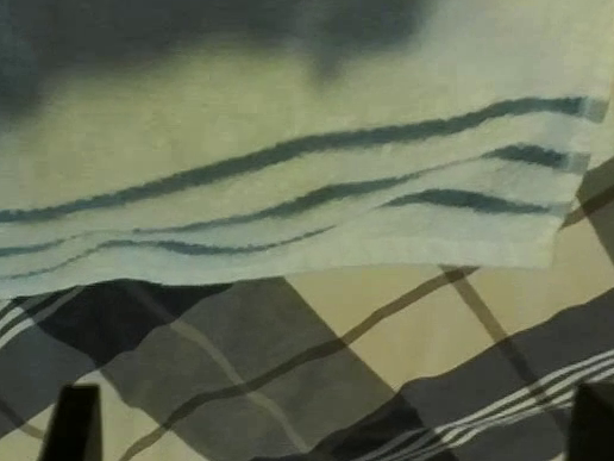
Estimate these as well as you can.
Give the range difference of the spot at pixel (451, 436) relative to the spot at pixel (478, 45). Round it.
The front-to-back separation from the spot at pixel (478, 45) back to the spot at pixel (451, 436) is 34 cm.
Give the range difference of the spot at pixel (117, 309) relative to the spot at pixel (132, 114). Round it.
The front-to-back separation from the spot at pixel (132, 114) back to the spot at pixel (117, 309) is 20 cm.
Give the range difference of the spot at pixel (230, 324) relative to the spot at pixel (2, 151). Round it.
The front-to-back separation from the spot at pixel (2, 151) back to the spot at pixel (230, 324) is 22 cm.
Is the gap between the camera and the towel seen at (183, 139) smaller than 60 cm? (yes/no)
Yes
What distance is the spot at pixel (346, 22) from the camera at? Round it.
The depth of the spot at pixel (346, 22) is 31 cm.
